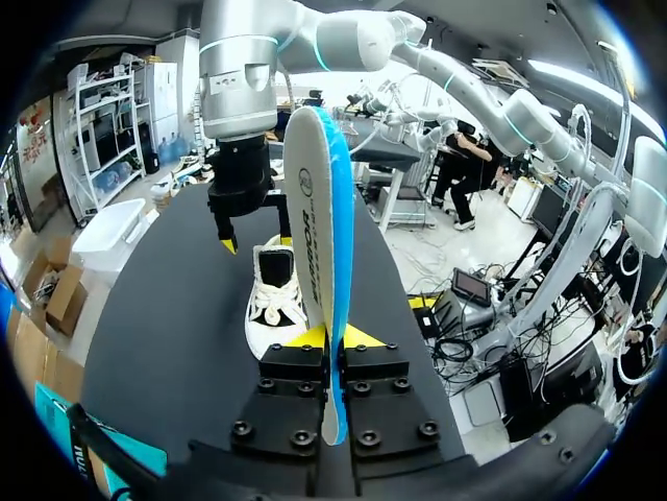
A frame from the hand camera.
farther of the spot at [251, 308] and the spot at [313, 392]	The spot at [251, 308].
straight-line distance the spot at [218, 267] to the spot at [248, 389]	0.27 metres.
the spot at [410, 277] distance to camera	1.54 metres.
